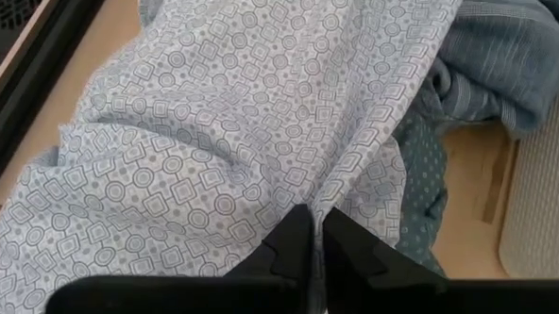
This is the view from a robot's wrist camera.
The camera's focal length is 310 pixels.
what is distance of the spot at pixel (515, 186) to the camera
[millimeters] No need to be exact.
Depth: 235 mm.
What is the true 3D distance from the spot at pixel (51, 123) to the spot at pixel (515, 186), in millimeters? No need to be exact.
They're about 359 mm apart.
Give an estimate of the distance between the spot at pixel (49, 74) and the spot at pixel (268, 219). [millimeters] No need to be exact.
About 219 mm.
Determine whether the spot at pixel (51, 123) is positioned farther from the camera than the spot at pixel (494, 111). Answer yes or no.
yes
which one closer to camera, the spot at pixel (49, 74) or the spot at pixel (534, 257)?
Should be the spot at pixel (534, 257).
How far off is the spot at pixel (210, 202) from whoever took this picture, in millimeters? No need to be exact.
About 118 mm from the camera.
